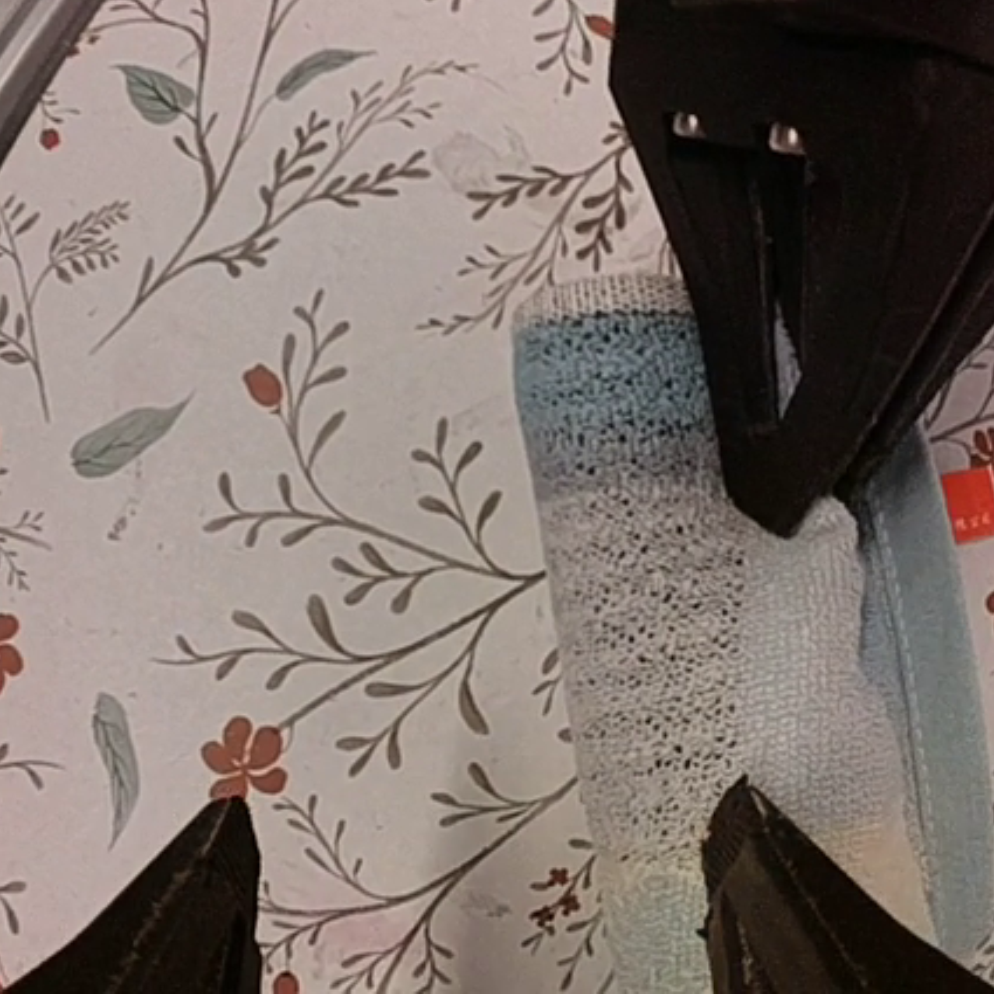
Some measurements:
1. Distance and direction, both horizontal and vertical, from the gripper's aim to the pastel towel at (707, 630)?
Right: 3.4 cm; up: 1.2 cm.
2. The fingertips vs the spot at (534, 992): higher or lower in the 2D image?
Higher.
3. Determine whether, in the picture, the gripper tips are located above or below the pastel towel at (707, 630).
Below.
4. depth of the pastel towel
11.3 cm.
